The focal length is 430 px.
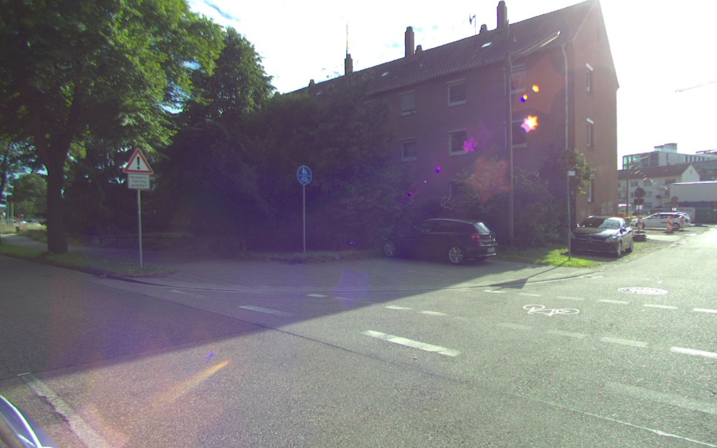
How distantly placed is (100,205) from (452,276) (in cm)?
3587

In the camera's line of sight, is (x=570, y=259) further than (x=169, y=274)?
Yes

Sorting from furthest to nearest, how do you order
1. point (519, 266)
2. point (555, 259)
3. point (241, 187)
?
point (241, 187) → point (555, 259) → point (519, 266)

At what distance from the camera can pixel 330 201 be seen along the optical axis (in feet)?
54.7

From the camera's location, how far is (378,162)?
59.9ft

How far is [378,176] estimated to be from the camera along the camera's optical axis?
19077mm

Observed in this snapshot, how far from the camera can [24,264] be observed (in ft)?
56.6

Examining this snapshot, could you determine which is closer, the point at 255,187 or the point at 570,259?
the point at 570,259

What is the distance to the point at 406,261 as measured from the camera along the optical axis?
14.4 m

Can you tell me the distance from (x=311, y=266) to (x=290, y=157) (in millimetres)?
6063

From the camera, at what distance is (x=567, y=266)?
43.1 ft

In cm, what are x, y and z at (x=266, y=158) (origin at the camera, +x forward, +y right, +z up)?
(1709, -360, 249)

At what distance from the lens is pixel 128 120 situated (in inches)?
701

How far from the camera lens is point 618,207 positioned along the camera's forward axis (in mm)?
26809

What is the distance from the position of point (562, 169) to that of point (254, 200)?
493 inches

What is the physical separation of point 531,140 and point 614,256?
7.41 meters

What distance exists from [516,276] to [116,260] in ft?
44.0

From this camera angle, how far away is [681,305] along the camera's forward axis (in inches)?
281

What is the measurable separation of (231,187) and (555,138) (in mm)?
15073

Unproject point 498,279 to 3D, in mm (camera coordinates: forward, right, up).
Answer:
(10813, 3511, -1359)

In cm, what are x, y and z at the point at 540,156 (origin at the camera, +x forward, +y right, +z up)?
(2109, 900, 323)

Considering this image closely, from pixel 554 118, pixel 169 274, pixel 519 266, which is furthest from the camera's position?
pixel 554 118

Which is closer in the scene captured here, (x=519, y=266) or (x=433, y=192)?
(x=519, y=266)
